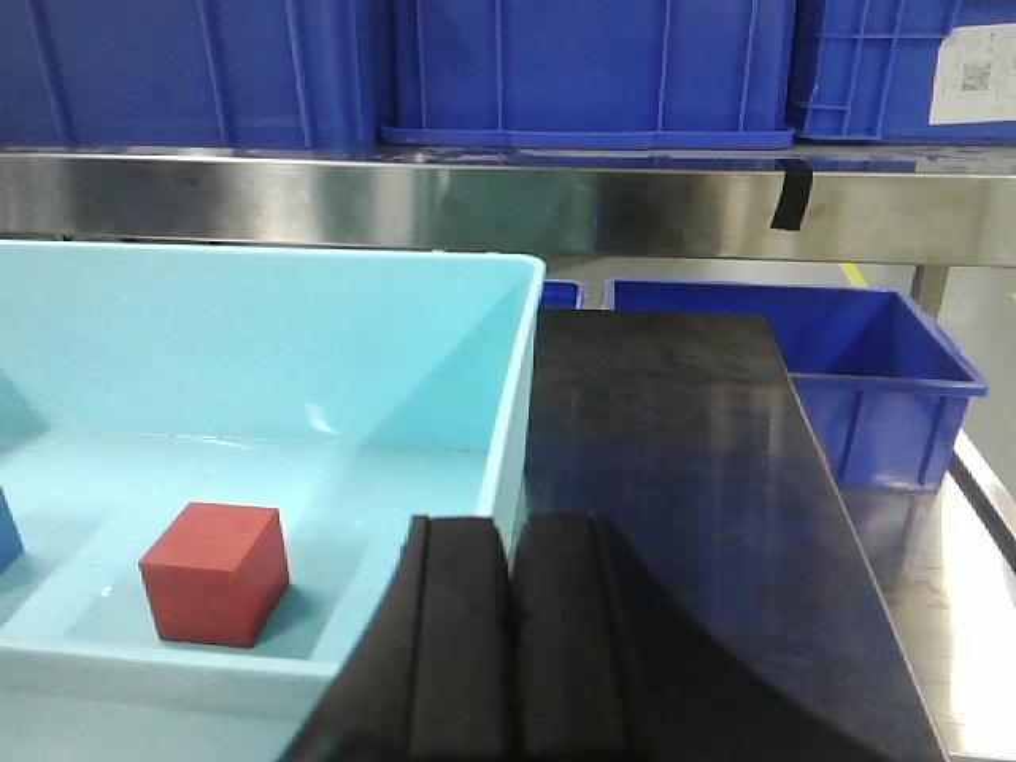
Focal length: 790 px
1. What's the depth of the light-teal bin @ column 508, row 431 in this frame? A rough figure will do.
about 9 inches
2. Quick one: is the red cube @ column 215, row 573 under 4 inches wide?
yes
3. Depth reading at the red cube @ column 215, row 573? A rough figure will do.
about 10 inches
